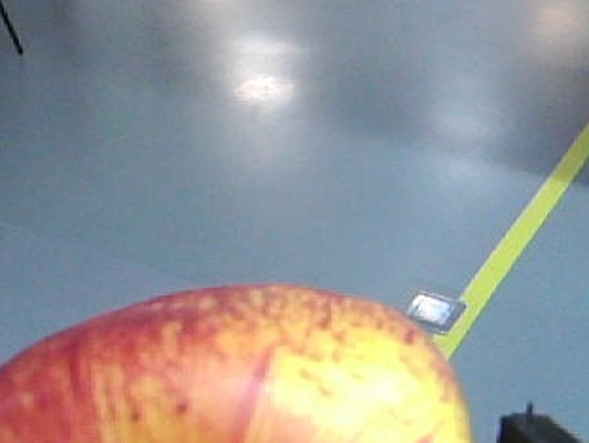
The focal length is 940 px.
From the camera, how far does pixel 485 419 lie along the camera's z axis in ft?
5.548

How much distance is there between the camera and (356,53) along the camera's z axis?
3171mm

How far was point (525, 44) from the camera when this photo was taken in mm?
3166

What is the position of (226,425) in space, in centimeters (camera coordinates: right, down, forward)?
(-0.6, 1.9, 8.7)

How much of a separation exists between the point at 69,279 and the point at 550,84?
5.255ft

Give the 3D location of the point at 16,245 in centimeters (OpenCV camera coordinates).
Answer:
(-68.3, 5.8, 225.6)

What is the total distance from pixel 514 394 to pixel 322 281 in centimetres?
50.1

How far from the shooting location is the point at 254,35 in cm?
336.4

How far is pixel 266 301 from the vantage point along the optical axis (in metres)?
0.100

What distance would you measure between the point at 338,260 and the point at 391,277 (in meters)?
0.134

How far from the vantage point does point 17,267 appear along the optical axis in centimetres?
216.9

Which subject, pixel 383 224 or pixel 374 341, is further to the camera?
pixel 383 224

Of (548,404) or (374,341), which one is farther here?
(548,404)

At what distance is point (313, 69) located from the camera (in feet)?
10.114

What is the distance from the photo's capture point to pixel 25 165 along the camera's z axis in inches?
102.49

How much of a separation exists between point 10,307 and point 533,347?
43.66 inches

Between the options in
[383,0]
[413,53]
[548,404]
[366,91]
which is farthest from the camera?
[383,0]

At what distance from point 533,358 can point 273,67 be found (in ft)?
5.188

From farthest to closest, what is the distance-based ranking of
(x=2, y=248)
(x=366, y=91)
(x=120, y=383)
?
(x=366, y=91) → (x=2, y=248) → (x=120, y=383)

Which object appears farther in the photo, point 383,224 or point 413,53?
point 413,53

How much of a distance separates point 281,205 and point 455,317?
59.5 cm

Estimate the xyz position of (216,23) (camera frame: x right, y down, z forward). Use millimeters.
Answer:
(-290, -734, 3473)

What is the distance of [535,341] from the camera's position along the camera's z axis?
1885mm
